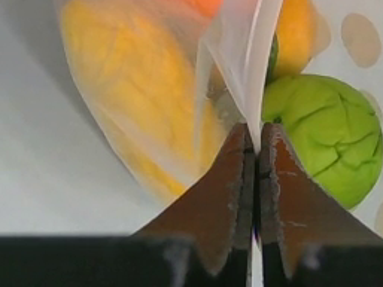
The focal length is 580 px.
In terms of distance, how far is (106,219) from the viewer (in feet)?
1.153

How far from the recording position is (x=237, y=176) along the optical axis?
109 mm

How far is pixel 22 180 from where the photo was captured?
33.3 cm

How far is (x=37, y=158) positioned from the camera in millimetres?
332

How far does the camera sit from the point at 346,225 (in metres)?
0.086

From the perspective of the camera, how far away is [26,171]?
332 millimetres

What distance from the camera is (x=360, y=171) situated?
211 mm

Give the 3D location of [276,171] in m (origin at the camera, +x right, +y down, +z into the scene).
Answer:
(0.016, 0.005, 0.111)

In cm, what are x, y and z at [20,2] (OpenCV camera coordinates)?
(-8.9, -7.5, 31.1)

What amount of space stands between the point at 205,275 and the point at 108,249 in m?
0.011

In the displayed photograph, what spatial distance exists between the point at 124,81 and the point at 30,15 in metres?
0.151

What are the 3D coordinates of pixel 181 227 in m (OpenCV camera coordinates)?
(-0.001, 0.012, 0.088)

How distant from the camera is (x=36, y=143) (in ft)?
1.084

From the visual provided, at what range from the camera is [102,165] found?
344 mm
